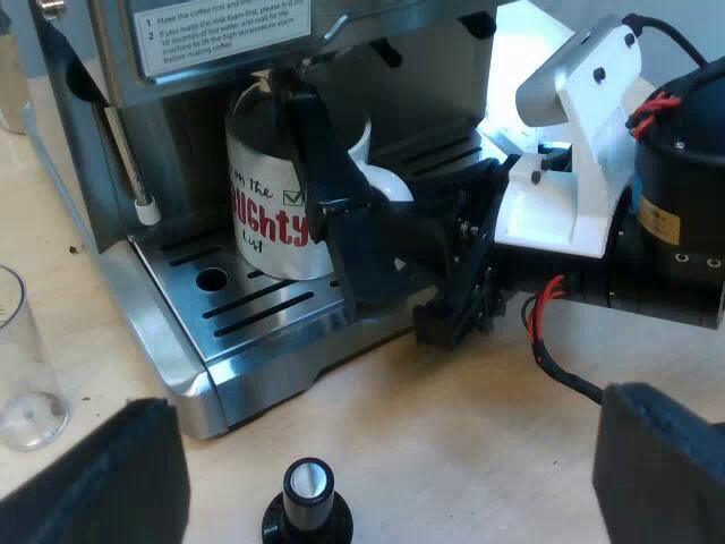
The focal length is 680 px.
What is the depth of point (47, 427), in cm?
39.6
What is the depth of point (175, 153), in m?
0.407
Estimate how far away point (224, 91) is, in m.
0.397
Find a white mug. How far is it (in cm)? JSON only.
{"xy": [275, 244], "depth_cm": 40.0}
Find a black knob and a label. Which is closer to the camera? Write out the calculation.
Black knob: at (308, 512), depth ≈ 33.3 cm
Label: at (660, 223), depth ≈ 28.2 cm
Depths: 28.2 < 33.3
Answer: label
